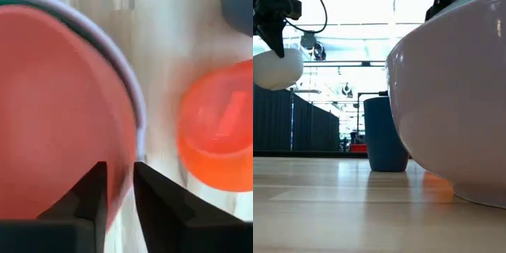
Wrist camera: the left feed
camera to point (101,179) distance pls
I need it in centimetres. About 8.4 cm.
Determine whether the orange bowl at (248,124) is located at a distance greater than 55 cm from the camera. No
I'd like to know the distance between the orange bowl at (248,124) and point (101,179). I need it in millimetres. I get 212 mm.
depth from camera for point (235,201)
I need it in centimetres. Its depth is about 28.5 cm.
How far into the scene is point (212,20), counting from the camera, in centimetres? The depth is 21.4 cm.
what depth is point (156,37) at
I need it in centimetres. Point (156,37) sits about 21.8 cm away.
